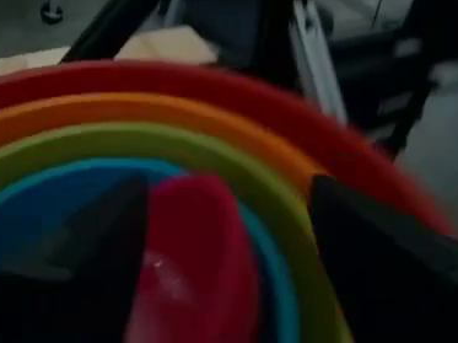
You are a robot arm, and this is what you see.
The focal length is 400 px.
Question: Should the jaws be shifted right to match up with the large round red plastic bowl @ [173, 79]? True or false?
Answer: False.

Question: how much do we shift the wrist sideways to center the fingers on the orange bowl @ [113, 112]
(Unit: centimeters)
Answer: That's 6 centimeters left.

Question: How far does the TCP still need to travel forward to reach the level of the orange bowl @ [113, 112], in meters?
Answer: Close to 0.13 meters.

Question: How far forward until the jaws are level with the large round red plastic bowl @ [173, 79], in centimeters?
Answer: 15 centimeters.

